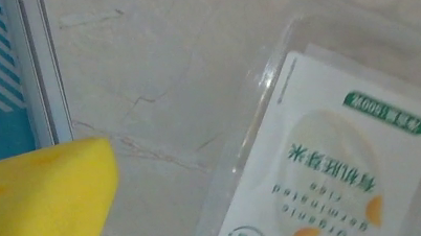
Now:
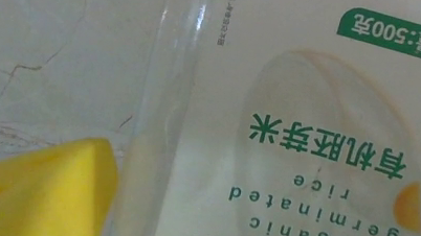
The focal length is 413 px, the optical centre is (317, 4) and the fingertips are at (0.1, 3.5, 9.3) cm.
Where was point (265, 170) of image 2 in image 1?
[295, 178]
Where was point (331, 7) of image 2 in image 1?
[341, 89]
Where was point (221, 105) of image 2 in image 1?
[275, 137]
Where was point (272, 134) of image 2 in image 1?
[301, 157]
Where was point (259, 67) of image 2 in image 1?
[298, 117]
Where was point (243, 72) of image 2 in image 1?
[289, 119]
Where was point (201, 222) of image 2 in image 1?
[255, 204]
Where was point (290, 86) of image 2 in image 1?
[314, 131]
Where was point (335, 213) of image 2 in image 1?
[332, 209]
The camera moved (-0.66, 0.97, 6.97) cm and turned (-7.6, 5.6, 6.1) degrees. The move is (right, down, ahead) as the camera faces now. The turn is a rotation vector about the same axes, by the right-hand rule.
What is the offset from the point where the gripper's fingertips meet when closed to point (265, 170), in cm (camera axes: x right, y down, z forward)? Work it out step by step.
Match in image 1: (295, 178)
Lens distortion: small
Without the rotation = (295, 178) rotated by (7.6, -5.6, -6.1) degrees = (271, 121)
Shift in y = 121 - 170 = -49 px
Pixels from centre = 121 - 4 = 117 px
Depth = (focal length * move down - pixels from centre * move ahead) / shift = (413 * 0.97 - 117 * 6.97) / (-49) = (400.61 - 815.49) / (-49) = -414.88 / (-49) = 8.5 cm
Right of the camera = (x - centre x) * depth / focal length = (265 - 317) * 8.5 / 413 = -1.1 cm
Down from the camera = (y - centre y) * depth / focal length = (170 - 4) * 8.5 / 413 = 3.4 cm
Offset = (right, down, depth) - fingertips = (-1.1, 3.4, 8.5) - (0.1, 3.5, 9.3) = (-1.2, -0.1, -0.8) cm
Between the fingers? yes
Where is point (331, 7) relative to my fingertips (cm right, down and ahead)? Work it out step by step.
Match in image 1: (341, 89)
Lens distortion: small
Without the rotation = (341, 89) rotated by (7.6, -5.6, -6.1) degrees = (306, 32)
Shift in x = 306 - 331 = -25 px
Pixels from centre = 306 - 317 = -11 px
Depth = (focal length * move right - pixels from centre * move ahead) / shift = (413 * (-0.66) - (-11) * 6.97) / (-25) = (-272.58 - (-76.67)) / (-25) = -195.91 / (-25) = 7.8 cm
Right of the camera = (x - centre x) * depth / focal length = (331 - 317) * 7.8 / 413 = 0.3 cm
Down from the camera = (y - centre y) * depth / focal length = (7 - 4) * 7.8 / 413 = 0.1 cm
Offset = (right, down, depth) - fingertips = (0.3, 0.1, 7.8) - (0.1, 3.5, 9.3) = (0.2, -3.4, -1.5) cm
Between the fingers? no
